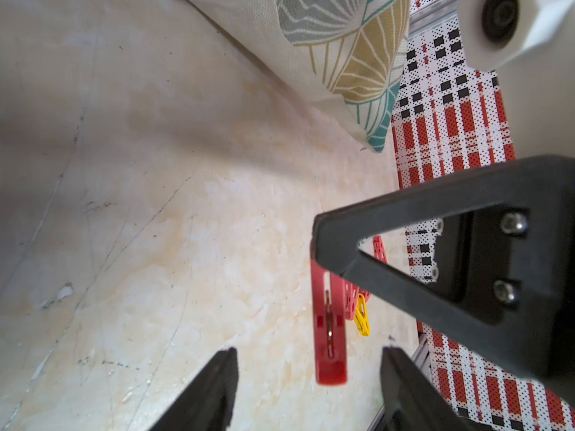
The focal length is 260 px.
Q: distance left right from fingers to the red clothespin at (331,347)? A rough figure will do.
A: 1 cm to the right.
